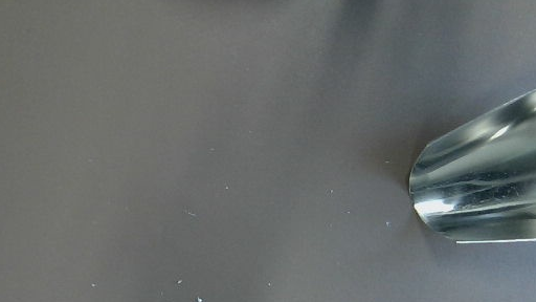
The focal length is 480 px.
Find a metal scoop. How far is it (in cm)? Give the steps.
Position in the image: (485, 181)
Endpoints: (475, 117), (475, 242)
Apparent size = 242 - 117 = 125 px
Actual size ≈ 8.4 cm
Distance from the camera = focal length * actual size / apparent size = 480 * 8.4 / 125 = 32.3 cm
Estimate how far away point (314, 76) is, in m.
0.355
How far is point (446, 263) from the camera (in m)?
0.334
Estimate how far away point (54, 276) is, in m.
0.364
